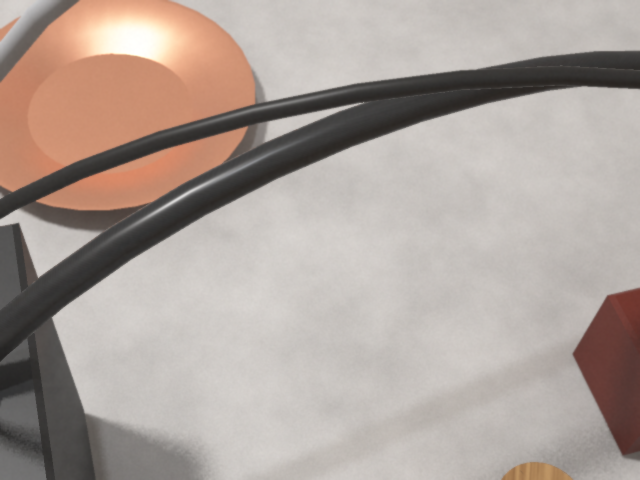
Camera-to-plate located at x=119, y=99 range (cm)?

roughly 52.0 cm

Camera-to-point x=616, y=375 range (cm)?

roughly 41.0 cm

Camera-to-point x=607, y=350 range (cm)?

roughly 41.3 cm

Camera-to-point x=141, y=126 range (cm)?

roughly 51.0 cm

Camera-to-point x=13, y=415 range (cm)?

roughly 26.0 cm

